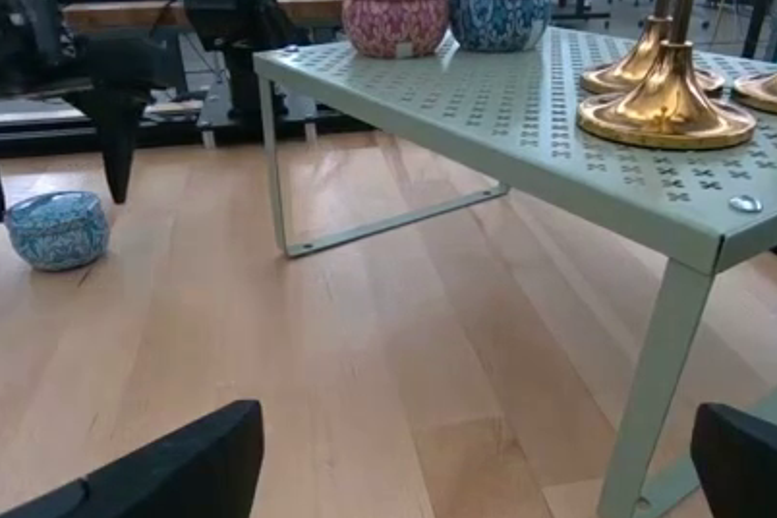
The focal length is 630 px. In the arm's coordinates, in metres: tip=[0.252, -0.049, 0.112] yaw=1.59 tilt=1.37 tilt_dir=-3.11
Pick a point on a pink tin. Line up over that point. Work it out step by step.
Pink tin: at (393, 8)
Where the gripper would land: below the picture
Error right in the picture ≈ -0.031 m
Error up in the picture ≈ 0.307 m
Picture right, in the arm's axes = (cos(yaw), sin(yaw)) = (cos(1.59), sin(1.59)) = (-0.019, 1.000)
Picture up, in the arm's axes = (-sin(yaw), cos(yaw)) = (-1.000, -0.019)
Move = error right × picture right + error up × picture up = -0.031 × (-0.019, 1.000) + 0.307 × (-1.000, -0.019) = (-0.306, -0.037) m
New position = tip + move = (0.252, -0.049) + (-0.306, -0.037) = (-0.054, -0.086) m
Length of the move = √((-0.306)² + (-0.037)²) = 0.308 m
Lined up already (within 0.02 m)? 0.308 ≥ 0.02, so no
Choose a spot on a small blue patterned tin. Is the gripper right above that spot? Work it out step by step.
Small blue patterned tin: at (57, 221)
Where the gripper would land: below the picture
Error right in the picture ≈ -0.262 m
Error up in the picture ≈ 0.306 m
Picture right, in the arm's axes = (cos(yaw), sin(yaw)) = (cos(1.59), sin(1.59)) = (-0.019, 1.000)
Picture up, in the arm's axes = (-sin(yaw), cos(yaw)) = (-1.000, -0.019)
Move = error right × picture right + error up × picture up = -0.262 × (-0.019, 1.000) + 0.306 × (-1.000, -0.019) = (-0.301, -0.268) m
New position = tip + move = (0.252, -0.049) + (-0.301, -0.268) = (-0.049, -0.317) m
Length of the move = √((-0.301)² + (-0.268)²) = 0.403 m
Lined up (within 0.02 m)? 0.403 ≥ 0.02, so no
